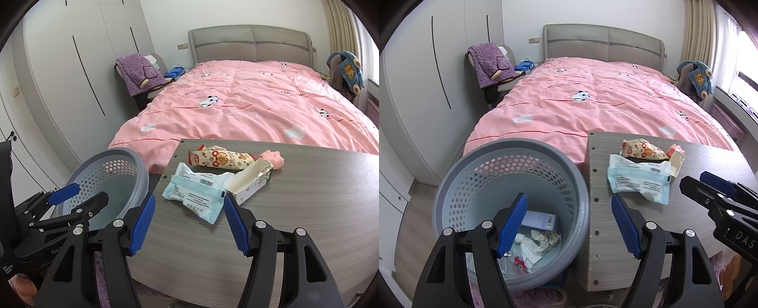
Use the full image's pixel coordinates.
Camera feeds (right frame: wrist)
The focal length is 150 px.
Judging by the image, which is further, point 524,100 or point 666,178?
point 524,100

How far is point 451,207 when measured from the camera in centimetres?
19.8

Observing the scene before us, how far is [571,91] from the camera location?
0.69 metres

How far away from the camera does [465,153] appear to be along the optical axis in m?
0.50

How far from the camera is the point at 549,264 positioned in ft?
0.43

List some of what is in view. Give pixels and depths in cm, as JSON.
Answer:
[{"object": "grey perforated bin", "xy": [457, 170], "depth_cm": 22.2}, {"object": "pale blue wrapper", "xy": [637, 180], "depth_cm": 20.6}, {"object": "printed snack wrapper", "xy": [642, 149], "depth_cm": 25.0}, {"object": "wooden table", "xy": [599, 227], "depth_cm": 18.8}]

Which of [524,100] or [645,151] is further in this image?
[524,100]

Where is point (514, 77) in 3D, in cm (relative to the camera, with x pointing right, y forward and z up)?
(-55.9, 123.9, 86.0)

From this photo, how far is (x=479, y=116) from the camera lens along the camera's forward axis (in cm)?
139.1

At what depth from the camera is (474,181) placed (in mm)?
267

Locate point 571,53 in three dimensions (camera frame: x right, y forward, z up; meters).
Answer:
(0.028, 1.661, 1.536)

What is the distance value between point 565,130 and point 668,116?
18.71 inches

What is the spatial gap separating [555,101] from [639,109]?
36.6 centimetres

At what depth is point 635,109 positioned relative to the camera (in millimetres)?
552

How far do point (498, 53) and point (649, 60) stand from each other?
2.08 meters

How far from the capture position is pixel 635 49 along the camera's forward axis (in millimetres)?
1510

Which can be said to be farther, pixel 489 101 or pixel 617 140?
pixel 489 101

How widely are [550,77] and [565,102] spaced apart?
46.1 centimetres
